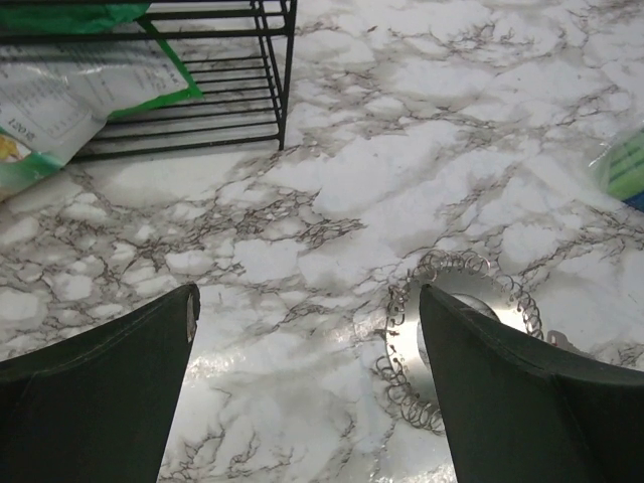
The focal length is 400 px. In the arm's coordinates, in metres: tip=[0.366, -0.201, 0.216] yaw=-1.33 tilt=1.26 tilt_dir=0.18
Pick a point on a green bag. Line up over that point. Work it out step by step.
Green bag: pixel (65, 19)
Going straight down, the gripper lands at: (277, 356)
Gap right in the picture ~ -0.142 m
Gap up in the picture ~ 0.173 m
Picture right, in the arm's axes = (cos(yaw), sin(yaw)) = (cos(-1.33), sin(-1.33)) = (0.238, -0.971)
Picture up, in the arm's axes = (-sin(yaw), cos(yaw)) = (0.971, 0.238)
Move = gap right * picture right + gap up * picture up = -0.142 * (0.238, -0.971) + 0.173 * (0.971, 0.238) = (0.134, 0.179) m
New position = tip + move = (0.366, -0.201) + (0.134, 0.179) = (0.500, -0.022) m
Length of the move = sqrt(0.134**2 + 0.179**2) = 0.224 m
Already lined up (within 0.02 m)? 0.224 >= 0.02, so no
